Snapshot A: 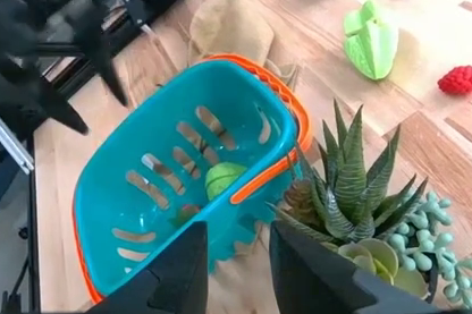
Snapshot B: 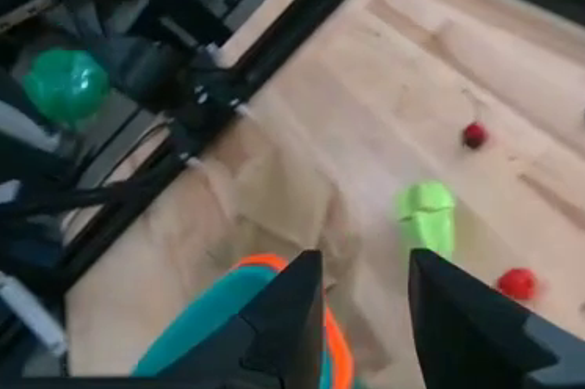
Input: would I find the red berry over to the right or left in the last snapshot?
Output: right
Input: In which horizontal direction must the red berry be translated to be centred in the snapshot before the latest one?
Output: left
